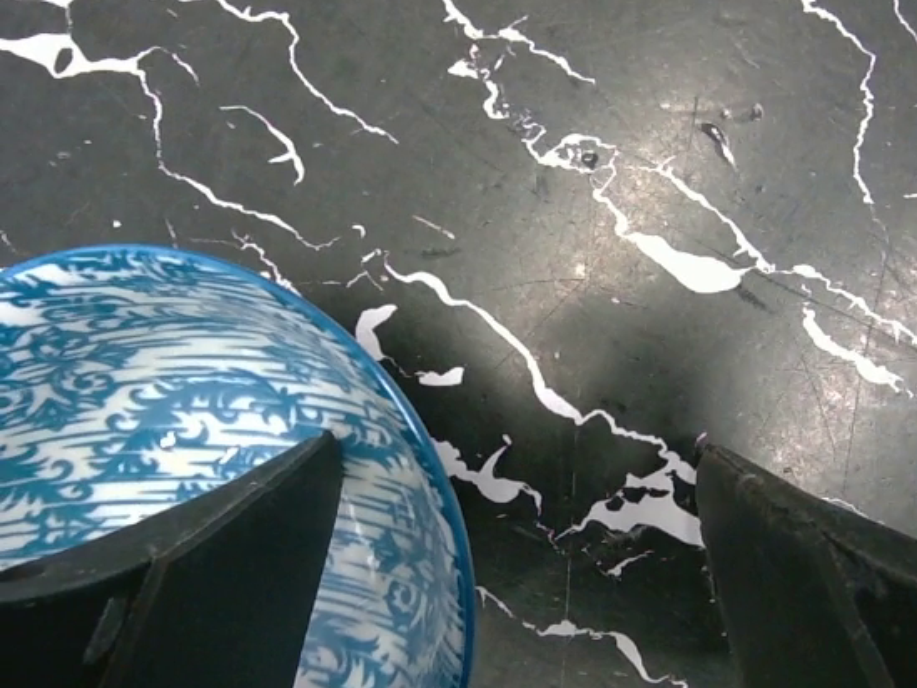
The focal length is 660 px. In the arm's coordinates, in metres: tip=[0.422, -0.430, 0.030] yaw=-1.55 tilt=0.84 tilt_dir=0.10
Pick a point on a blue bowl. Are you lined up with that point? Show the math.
Blue bowl: pixel (161, 371)
Going straight down, the gripper lands at: (518, 452)
Gap right in the picture: about -0.077 m
Gap up in the picture: about 0.020 m
Picture right, in the arm's axes = (cos(yaw), sin(yaw)) = (cos(-1.55), sin(-1.55)) = (0.021, -1.000)
Picture up, in the arm's axes = (-sin(yaw), cos(yaw)) = (1.000, 0.021)
Move = gap right * picture right + gap up * picture up = -0.077 * (0.021, -1.000) + 0.020 * (1.000, 0.021) = (0.018, 0.077) m
Target = tip + move = (0.422, -0.430) + (0.018, 0.077) = (0.440, -0.353) m
Distance to move = sqrt(0.018^2 + 0.077^2) = 0.079 m
Lined up (within 0.02 m)? 0.079 >= 0.02, so no
